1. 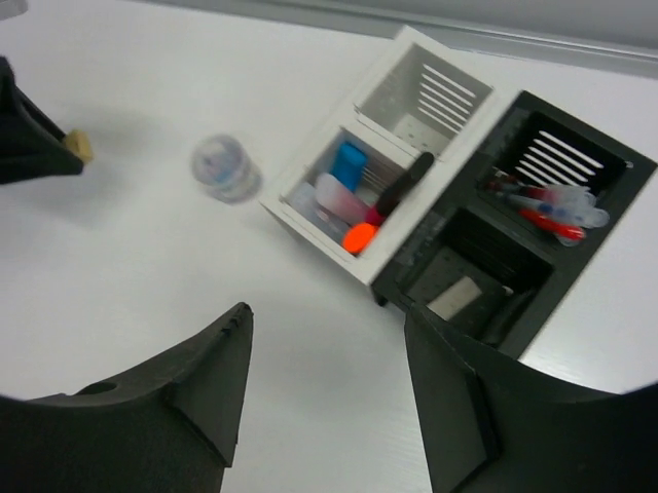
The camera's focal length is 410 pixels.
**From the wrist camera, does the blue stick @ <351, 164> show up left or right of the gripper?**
right

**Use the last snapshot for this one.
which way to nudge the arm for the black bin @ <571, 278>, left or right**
right

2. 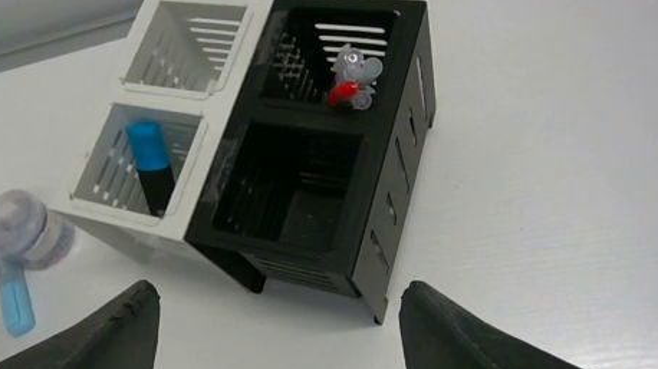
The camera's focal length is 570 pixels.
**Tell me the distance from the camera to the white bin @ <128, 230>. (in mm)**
373

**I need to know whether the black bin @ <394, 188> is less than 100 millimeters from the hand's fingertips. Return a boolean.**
false

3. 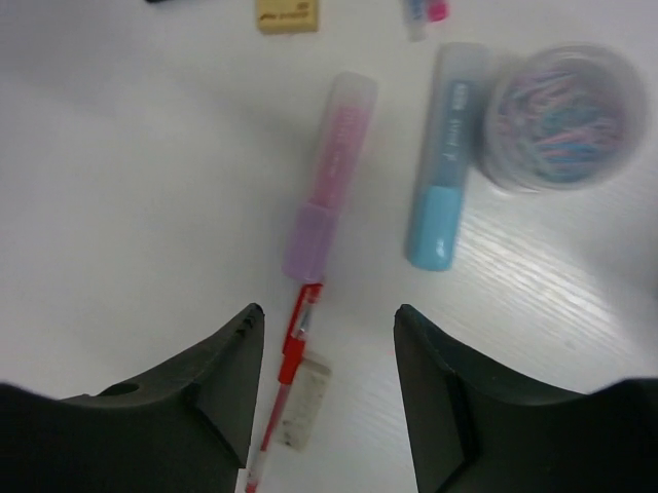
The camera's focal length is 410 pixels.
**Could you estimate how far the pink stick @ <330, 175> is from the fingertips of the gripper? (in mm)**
97

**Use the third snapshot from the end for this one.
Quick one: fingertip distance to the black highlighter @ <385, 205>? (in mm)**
166

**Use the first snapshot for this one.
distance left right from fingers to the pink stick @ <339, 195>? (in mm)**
right by 8

